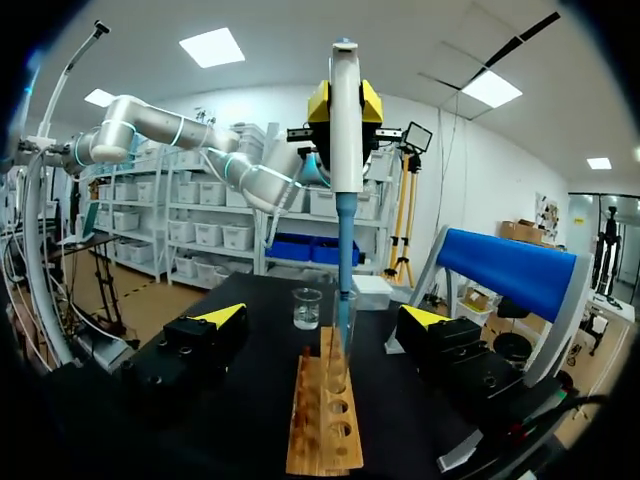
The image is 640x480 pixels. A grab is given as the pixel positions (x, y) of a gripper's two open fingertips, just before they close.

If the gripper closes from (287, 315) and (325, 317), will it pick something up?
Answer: No

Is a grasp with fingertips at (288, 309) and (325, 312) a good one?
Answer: Yes

